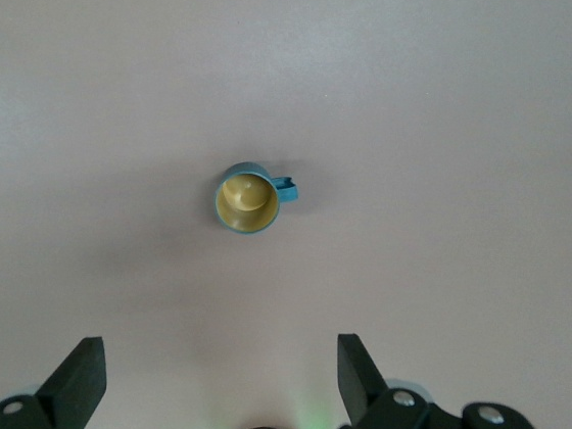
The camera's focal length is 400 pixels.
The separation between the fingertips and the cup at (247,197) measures 42 cm.
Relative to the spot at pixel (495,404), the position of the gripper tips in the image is higher.
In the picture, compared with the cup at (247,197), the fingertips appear lower.
